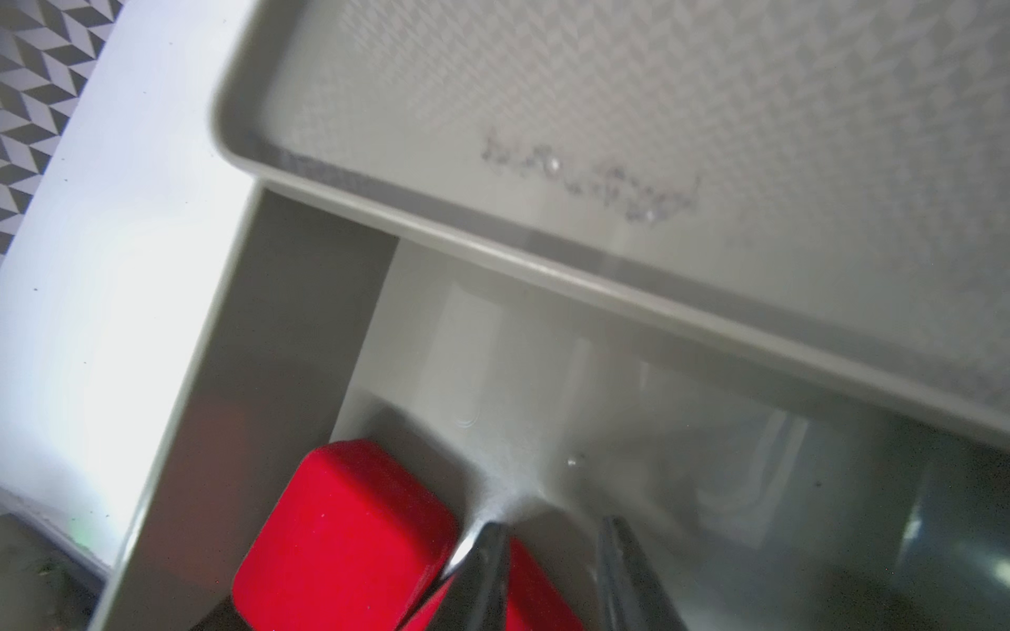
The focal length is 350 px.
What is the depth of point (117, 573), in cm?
8.8
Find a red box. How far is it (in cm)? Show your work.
Location: (352, 546)
Edges: (272, 511), (418, 598)
Size in the image = √((418 − 272)² + (598 − 511)²) = 170 px
True size ≈ 5.3 cm
Distance = focal length × true size / size in the image = 350 × 5.3 / 170 = 10.9 cm
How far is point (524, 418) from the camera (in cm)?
11.9
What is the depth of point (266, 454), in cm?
11.1
